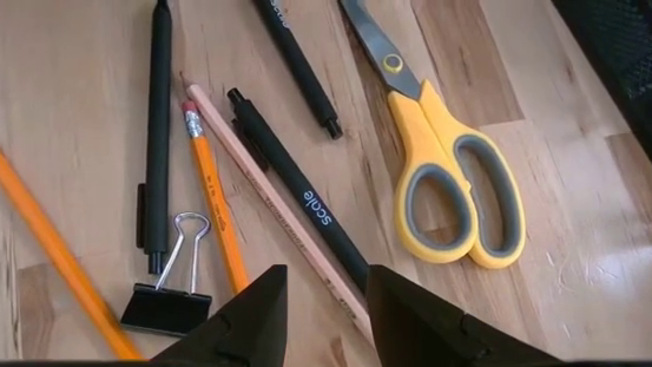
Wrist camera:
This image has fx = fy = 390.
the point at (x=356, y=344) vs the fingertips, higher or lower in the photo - Lower.
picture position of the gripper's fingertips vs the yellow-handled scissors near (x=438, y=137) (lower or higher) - Lower.
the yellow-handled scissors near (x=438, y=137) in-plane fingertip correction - Right 58 mm / up 25 mm.
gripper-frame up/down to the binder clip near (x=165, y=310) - Down 37 mm.
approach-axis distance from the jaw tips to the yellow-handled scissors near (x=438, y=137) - 94 mm.
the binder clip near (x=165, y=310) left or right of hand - Left.
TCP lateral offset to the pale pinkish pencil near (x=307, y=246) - Left 6 mm.
